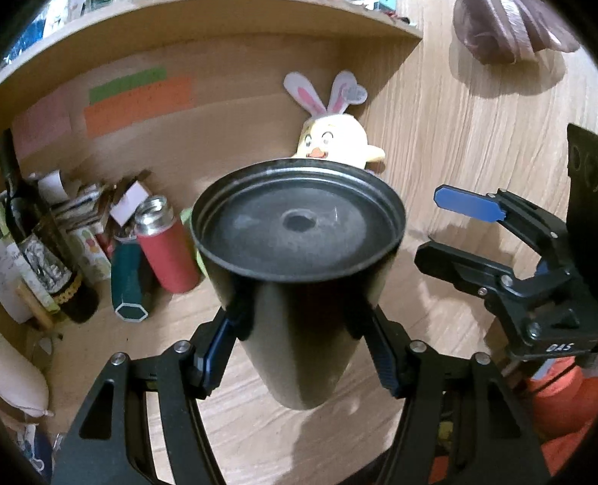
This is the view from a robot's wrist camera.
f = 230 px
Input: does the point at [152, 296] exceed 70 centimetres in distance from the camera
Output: No
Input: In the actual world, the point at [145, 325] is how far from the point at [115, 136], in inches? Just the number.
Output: 12.6
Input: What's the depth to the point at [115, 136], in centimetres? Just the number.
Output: 28.4
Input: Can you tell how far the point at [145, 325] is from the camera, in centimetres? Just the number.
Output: 24.7
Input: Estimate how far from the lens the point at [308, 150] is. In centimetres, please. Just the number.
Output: 42.7
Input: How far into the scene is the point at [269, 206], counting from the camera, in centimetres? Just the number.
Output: 7.9
